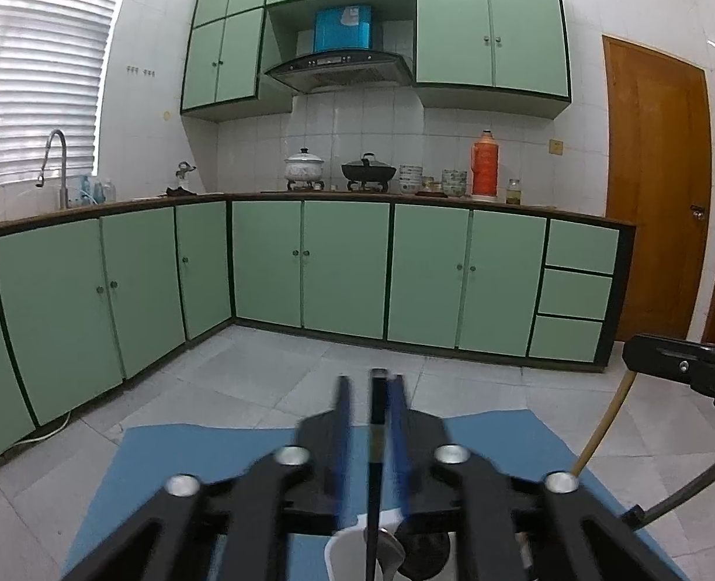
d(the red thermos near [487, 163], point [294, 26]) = 163 centimeters
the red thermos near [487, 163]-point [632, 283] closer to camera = The red thermos near [487, 163]
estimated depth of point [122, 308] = 124 centimeters
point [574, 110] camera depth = 164 centimeters
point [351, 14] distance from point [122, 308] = 194 centimeters
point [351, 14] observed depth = 162 centimeters
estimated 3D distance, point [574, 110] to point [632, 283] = 114 centimeters
